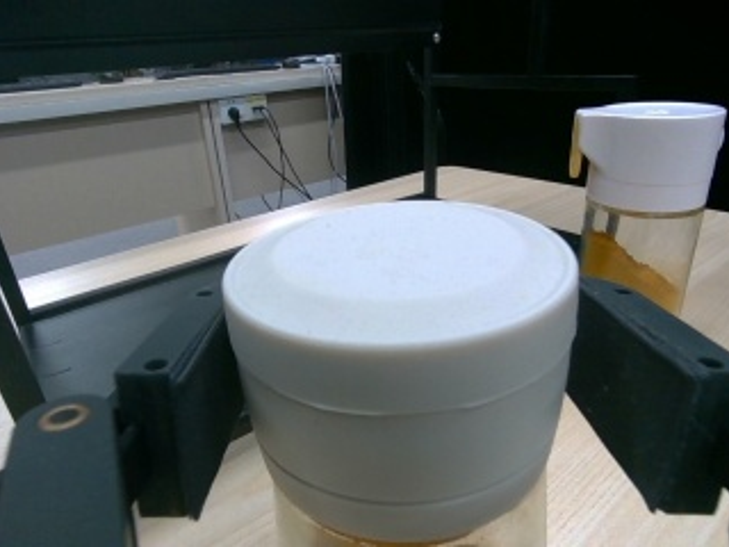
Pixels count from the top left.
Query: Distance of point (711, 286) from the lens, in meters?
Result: 0.330
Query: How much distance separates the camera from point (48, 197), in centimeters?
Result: 132.2
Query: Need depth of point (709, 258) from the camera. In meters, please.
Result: 0.371
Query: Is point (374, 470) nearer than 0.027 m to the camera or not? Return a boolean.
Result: false
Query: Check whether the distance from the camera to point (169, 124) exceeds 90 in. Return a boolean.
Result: false
